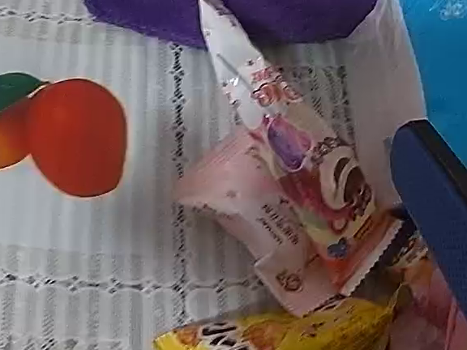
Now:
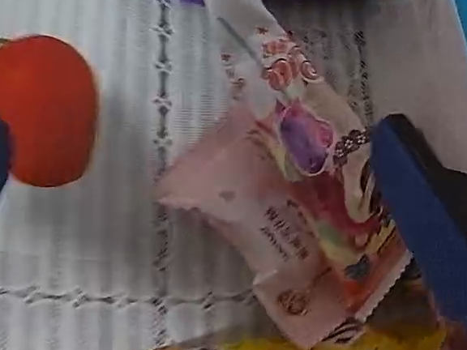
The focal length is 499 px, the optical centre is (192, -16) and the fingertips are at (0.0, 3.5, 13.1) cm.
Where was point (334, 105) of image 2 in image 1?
[311, 119]
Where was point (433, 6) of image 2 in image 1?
[392, 39]
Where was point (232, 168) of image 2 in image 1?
[235, 175]
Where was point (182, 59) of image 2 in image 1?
[194, 94]
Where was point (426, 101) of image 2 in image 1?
[390, 116]
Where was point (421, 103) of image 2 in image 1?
[386, 117]
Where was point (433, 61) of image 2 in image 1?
[393, 84]
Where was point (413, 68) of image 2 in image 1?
[380, 90]
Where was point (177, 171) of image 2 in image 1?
[191, 180]
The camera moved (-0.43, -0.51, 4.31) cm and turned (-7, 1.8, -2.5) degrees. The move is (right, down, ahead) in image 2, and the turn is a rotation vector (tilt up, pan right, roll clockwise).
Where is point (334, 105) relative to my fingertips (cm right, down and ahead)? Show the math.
Same point in image 1: (311, 119)
Lens distortion: small
Corrected for the turn = (311, 119) rotated by (7, -1.8, 2.5) degrees = (287, 59)
Parallax in x = 287 - 334 = -47 px
Pixels from centre = 287 - 192 = 95 px
Depth = (focal length × move right - pixels from centre × move ahead) / parallax = (499 × (-0.43) - 95 × 4.31) / (-47) = (-214.57 - 409.45) / (-47) = -624.02 / (-47) = 13.3 cm
Right of the camera ≈ 4.0 cm
Down from the camera ≈ 3.4 cm
Offset = (right, down, depth) - fingertips = (4.0, 3.4, 13.3) - (0.0, 3.5, 13.1) = (4.0, -0.1, 0.2) cm
Is that point where the fingertips would close? maybe
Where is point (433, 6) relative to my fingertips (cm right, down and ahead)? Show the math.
Same point in image 1: (392, 39)
Lens distortion: too large to triangulate
Depth by eye ≈ 14.7 cm
Right of the camera ≈ 7.7 cm
Down from the camera ≈ 0.7 cm
Offset = (right, down, depth) - fingertips = (7.7, 0.7, 14.7) - (0.0, 3.5, 13.1) = (7.7, -2.8, 1.6) cm
Is that point where the fingertips would close? no
